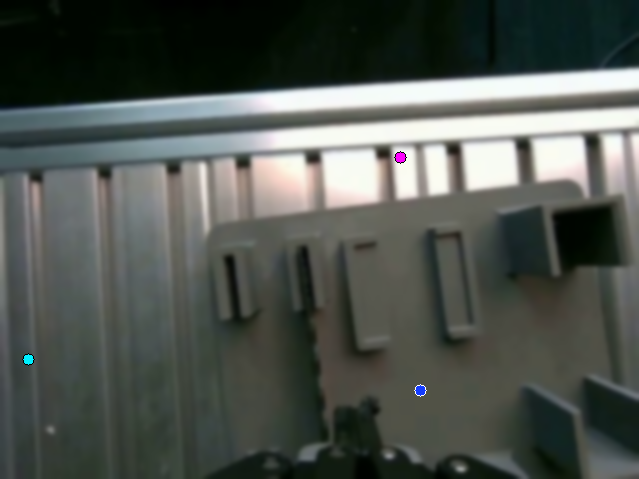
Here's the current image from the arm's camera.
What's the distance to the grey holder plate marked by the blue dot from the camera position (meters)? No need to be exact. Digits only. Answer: 0.21
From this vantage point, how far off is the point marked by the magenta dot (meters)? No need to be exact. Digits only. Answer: 0.22
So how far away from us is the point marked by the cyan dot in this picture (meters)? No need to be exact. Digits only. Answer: 0.22
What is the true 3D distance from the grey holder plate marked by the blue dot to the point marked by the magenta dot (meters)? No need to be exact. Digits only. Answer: 0.13
